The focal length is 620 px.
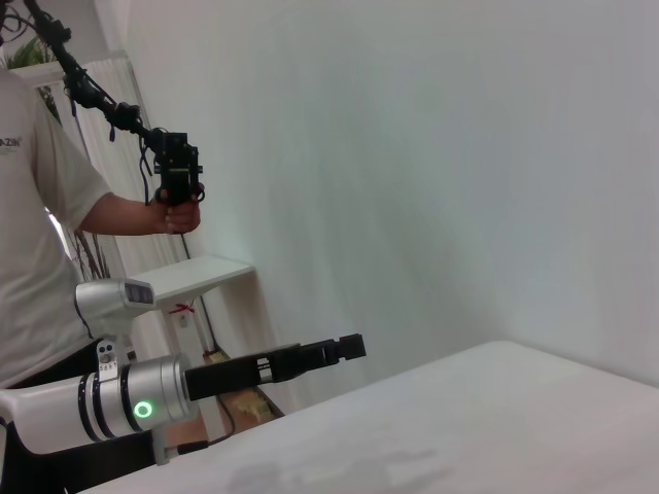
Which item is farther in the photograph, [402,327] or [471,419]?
[402,327]

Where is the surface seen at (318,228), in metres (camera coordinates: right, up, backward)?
(-0.040, 0.043, -1.384)

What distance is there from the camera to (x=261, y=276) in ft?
6.27

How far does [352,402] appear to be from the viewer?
0.84m

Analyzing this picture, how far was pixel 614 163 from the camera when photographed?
2.084 ft

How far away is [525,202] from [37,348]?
832 millimetres

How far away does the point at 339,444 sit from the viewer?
74.4cm

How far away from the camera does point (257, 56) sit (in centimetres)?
143.4

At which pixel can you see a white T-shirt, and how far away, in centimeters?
(42,205), 115.7 centimeters

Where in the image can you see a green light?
[143,410]

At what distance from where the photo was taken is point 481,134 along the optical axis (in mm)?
806

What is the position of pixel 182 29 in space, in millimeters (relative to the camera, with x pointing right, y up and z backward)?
(-475, 678, -1942)

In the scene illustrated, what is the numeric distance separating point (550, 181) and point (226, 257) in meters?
1.68

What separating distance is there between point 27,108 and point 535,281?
92.9 cm

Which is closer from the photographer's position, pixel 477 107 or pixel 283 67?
pixel 477 107

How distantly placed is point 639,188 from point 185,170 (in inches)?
29.38

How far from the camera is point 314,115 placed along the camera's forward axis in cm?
124.7

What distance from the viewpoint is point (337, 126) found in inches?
45.98

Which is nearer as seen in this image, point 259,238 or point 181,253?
point 259,238
